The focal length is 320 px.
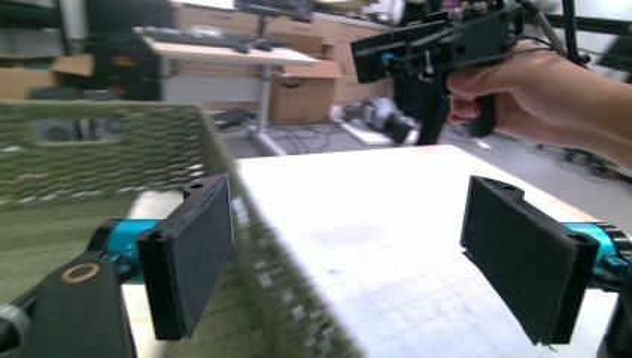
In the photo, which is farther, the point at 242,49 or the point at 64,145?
the point at 242,49

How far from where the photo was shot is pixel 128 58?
2391mm

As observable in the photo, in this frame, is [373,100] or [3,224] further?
[373,100]

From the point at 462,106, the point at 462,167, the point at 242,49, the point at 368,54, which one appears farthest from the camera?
the point at 242,49

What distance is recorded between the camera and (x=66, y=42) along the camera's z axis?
2.366 m

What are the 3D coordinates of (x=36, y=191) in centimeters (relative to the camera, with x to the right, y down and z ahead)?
(-31.3, 1.4, 35.9)

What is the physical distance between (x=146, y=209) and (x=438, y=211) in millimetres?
413

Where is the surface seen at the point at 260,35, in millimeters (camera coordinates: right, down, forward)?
(-354, -907, 2030)

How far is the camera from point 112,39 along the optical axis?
7.803 feet

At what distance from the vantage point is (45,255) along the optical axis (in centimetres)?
30.1

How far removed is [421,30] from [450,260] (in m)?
0.274

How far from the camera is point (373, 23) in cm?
316.4

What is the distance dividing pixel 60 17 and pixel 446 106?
2.636 m

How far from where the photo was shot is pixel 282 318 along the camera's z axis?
21.6 cm

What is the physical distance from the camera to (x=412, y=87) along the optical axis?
10.055ft

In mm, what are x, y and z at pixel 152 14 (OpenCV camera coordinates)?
(-1204, -1214, 2363)

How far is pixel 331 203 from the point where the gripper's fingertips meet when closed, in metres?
0.365

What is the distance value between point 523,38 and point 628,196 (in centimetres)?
330.1

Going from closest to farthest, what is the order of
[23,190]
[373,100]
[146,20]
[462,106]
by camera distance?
1. [462,106]
2. [23,190]
3. [146,20]
4. [373,100]

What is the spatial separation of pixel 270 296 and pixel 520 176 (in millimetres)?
2919

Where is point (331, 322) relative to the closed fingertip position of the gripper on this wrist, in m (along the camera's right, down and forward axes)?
(-0.002, 0.063, 0.046)

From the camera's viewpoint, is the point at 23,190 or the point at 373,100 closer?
the point at 23,190

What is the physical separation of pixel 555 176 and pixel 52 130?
11.213 ft

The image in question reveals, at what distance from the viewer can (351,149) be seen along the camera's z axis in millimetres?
2459

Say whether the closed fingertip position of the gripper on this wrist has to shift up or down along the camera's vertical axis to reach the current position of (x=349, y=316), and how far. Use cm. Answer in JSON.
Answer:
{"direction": "down", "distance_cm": 12.2}

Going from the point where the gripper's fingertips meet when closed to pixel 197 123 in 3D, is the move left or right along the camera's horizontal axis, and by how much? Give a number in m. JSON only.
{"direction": "left", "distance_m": 0.156}

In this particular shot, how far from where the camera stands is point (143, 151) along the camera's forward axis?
39.0cm
